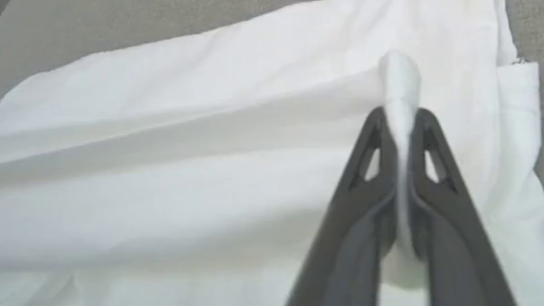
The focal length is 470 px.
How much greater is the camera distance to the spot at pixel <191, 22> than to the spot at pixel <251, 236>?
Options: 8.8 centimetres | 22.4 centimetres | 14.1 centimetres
14.1 centimetres
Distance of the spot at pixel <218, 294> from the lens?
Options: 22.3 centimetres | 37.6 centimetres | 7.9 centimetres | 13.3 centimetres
22.3 centimetres
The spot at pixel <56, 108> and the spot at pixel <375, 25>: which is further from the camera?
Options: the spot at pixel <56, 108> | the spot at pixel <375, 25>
the spot at pixel <56, 108>
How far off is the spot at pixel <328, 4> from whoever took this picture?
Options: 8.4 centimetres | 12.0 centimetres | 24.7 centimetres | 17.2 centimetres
24.7 centimetres
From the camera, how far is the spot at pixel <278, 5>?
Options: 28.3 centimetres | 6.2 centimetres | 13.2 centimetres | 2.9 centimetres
28.3 centimetres
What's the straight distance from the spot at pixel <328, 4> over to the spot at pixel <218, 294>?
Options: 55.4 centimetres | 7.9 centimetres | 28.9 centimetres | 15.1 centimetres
15.1 centimetres
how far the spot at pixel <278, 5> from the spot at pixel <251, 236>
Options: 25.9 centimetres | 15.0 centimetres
15.0 centimetres
